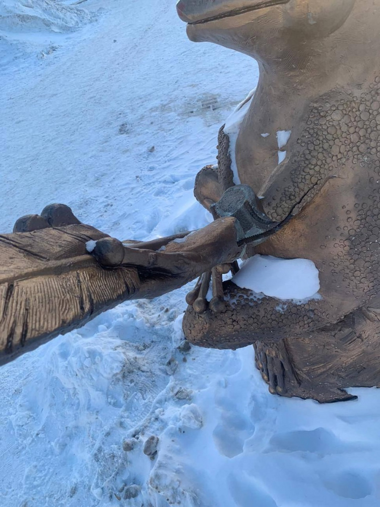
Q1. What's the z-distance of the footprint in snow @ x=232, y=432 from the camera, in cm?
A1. Approx. 290.3 cm

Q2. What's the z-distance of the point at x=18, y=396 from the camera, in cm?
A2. Approx. 337.0 cm

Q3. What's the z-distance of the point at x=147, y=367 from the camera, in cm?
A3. Approx. 330.9 cm

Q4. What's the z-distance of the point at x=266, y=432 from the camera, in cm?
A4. Approx. 286.4 cm

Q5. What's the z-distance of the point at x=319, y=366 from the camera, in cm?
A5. Approx. 270.2 cm

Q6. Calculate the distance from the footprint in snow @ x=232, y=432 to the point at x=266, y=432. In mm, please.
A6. Approx. 146 mm

